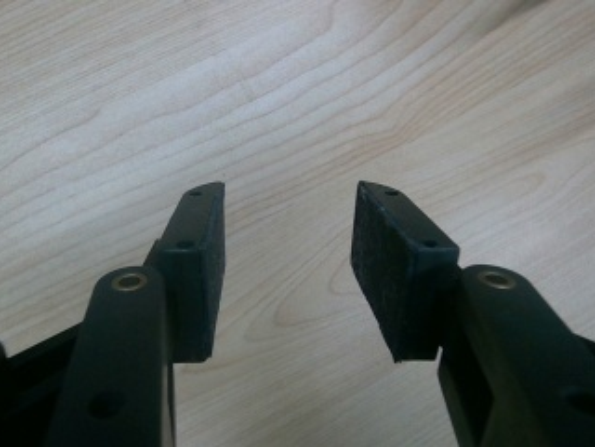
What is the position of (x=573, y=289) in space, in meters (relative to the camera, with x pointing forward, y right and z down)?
(0.210, 0.136, 0.033)

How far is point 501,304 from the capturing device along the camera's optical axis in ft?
0.239

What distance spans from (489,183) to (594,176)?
58 millimetres

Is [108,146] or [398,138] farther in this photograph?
[398,138]

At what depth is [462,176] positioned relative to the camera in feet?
0.691

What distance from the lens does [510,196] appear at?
0.213m

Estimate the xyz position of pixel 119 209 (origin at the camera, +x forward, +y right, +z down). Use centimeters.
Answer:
(18.3, -8.3, -0.6)

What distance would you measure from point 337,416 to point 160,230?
4.61 inches

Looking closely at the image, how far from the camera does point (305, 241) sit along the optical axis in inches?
7.62

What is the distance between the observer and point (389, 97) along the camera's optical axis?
212 mm

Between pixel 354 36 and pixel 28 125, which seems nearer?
pixel 28 125

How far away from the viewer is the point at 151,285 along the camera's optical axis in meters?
0.074

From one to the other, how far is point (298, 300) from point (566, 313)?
133 millimetres

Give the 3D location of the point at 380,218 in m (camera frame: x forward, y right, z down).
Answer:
(0.097, 0.019, -0.001)

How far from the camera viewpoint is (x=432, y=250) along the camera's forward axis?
8.0 centimetres

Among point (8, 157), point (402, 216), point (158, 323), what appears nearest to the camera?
point (158, 323)

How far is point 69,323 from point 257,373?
88 millimetres

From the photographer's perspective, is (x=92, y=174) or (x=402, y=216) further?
(x=92, y=174)

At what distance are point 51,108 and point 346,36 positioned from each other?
15.3cm

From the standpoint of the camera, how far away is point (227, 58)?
202 millimetres

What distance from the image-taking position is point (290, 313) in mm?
187

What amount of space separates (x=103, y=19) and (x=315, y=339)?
0.189 metres

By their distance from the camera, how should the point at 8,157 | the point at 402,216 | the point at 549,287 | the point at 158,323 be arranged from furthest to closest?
the point at 549,287 → the point at 8,157 → the point at 402,216 → the point at 158,323
